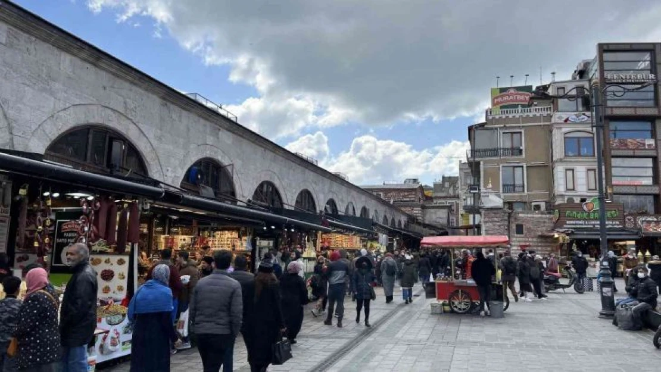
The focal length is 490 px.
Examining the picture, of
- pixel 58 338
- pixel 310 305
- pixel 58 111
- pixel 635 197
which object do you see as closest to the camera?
pixel 58 338

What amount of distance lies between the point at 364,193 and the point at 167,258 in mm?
28129

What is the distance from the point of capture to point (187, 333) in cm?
910

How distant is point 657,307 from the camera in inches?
475

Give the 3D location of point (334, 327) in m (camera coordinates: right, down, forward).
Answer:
(0.09, 3.33, 11.61)

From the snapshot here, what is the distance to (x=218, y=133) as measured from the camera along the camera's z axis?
52.6ft

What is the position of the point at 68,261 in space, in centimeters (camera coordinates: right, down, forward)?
(-304, 88, 573)

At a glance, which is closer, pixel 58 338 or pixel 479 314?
pixel 58 338

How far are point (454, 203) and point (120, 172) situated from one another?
67.5m

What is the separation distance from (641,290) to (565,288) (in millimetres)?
12303

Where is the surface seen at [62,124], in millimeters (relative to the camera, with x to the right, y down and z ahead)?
(-5461, -1261, 10031)

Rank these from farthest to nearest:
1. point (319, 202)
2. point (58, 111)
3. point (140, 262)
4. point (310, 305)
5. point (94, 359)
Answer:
point (319, 202)
point (310, 305)
point (140, 262)
point (58, 111)
point (94, 359)

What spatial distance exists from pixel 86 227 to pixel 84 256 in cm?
300

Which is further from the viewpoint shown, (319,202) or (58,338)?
(319,202)

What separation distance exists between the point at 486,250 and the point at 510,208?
12306 mm

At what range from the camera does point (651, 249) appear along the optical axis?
117ft

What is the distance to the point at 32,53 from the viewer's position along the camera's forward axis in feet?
31.1

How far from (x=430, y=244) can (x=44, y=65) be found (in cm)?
1093

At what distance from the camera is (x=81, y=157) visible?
1072cm

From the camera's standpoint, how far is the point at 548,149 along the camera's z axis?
39875mm

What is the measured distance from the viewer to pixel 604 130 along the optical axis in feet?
124

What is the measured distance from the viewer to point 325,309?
14.2 metres

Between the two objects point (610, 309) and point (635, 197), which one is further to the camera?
point (635, 197)
